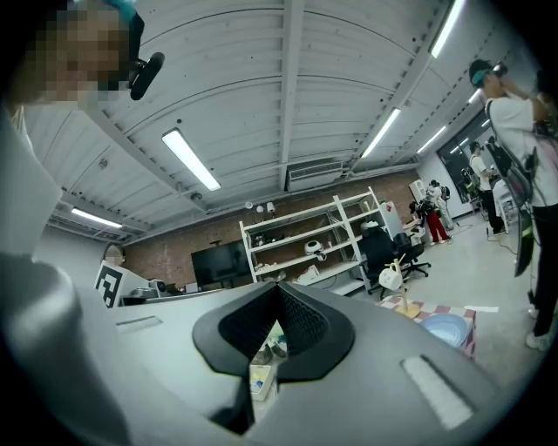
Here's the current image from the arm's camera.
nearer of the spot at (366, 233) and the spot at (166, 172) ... spot at (166, 172)
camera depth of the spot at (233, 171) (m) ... 2.27
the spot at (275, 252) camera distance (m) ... 2.83
